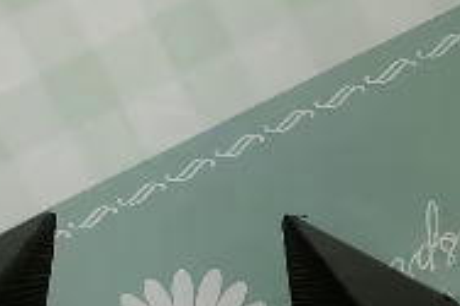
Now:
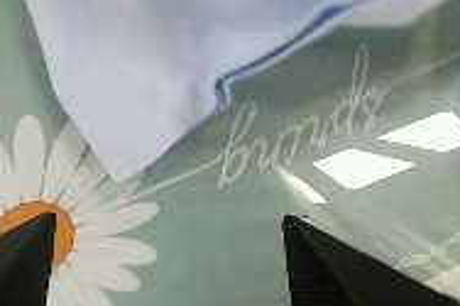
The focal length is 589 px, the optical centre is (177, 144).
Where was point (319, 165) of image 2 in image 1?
hidden
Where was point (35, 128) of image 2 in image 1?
[186, 277]
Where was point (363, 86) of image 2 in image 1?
[438, 231]
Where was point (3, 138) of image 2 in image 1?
[166, 285]
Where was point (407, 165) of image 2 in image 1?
out of view
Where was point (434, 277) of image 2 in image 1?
out of view
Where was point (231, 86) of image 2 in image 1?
hidden
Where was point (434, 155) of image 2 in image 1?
out of view
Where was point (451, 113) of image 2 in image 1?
out of view
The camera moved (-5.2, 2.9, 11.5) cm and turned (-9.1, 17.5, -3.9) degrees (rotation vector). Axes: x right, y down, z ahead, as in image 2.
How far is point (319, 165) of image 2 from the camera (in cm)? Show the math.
Same point in image 1: hidden, so can't triangulate
Estimated depth ≈ 31.1 cm
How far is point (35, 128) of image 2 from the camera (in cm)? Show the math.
Same point in image 1: (186, 277)
Lens distortion: small
Without the rotation = (186, 277) rotated by (9.1, -17.5, 3.9) degrees = (-3, 178)
Disparity in y = 178 − 128 = 50 px
Pixels from centre = 178 − 144 = 34 px
Depth = (focal length × move down − pixels from centre × move ahead) ÷ disparity = (589 × 2.9 − 34 × 11.5) ÷ 50 = (1708.1 − 391) ÷ 50 = 1317.1 ÷ 50 = 26.3 cm
